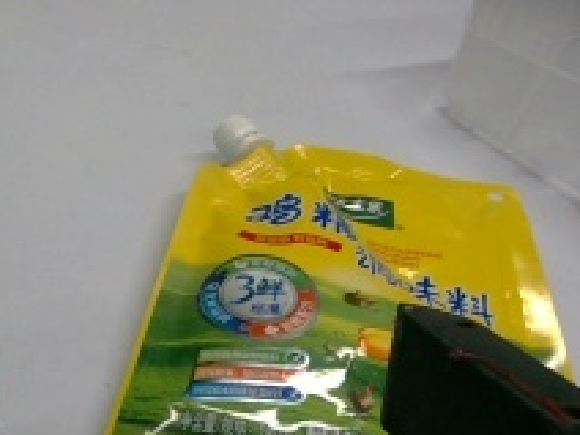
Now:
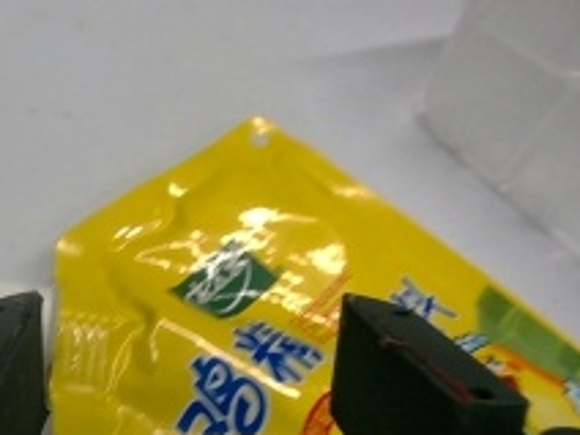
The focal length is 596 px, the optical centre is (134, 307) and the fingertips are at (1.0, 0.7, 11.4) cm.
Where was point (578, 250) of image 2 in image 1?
[565, 188]
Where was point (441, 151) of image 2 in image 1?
[458, 129]
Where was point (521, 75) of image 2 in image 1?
[509, 65]
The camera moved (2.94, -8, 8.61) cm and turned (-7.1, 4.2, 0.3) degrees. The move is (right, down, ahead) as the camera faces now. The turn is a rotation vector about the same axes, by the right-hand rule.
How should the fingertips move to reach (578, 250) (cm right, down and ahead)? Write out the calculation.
In image 1: (565, 188)
Lens distortion: small
Corrected for the turn = (565, 188) rotated by (7.1, -4.2, -0.3) degrees = (513, 115)
Parallax in y = 115 − 250 = -135 px
Pixels from centre = 115 − 307 = -192 px
Depth = (focal length × move down − pixels from centre × move ahead) ÷ parallax = (596 × (-8) − (-192) × 8.61) ÷ (-135) = (-4768 − (-1653.12)) ÷ (-135) = -3114.88 ÷ (-135) = 23.1 cm
Right of the camera ≈ 17.4 cm
Down from the camera ≈ -2.2 cm
From the fingertips = (right, down, depth) − fingertips = (17.4, -2.2, 23.1) − (1.0, 0.7, 11.4) = (16.4, -2.9, 11.7) cm
Between the fingers? no
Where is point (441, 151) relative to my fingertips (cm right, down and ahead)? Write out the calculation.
In image 1: (458, 129)
Lens distortion: small
Corrected for the turn = (458, 129) rotated by (7.1, -4.2, -0.3) degrees = (415, 52)
Parallax in y = 52 − 151 = -99 px
Pixels from centre = 52 − 307 = -255 px
Depth = (focal length × move down − pixels from centre × move ahead) ÷ parallax = (596 × (-8) − (-255) × 8.61) ÷ (-99) = (-4768 − (-2195.55)) ÷ (-99) = -2572.45 ÷ (-99) = 26.0 cm
Right of the camera = (x − centre x) × depth ÷ focal length = (441 − 134) × 26.0 ÷ 596 = 13.4 cm
Down from the camera = (y − centre y) × depth ÷ focal length = (151 − 307) × 26.0 ÷ 596 = -6.8 cm
From the fingertips = (right, down, depth) − fingertips = (13.4, -6.8, 26.0) − (1.0, 0.7, 11.4) = (12.4, -7.5, 14.6) cm
Between the fingers? no
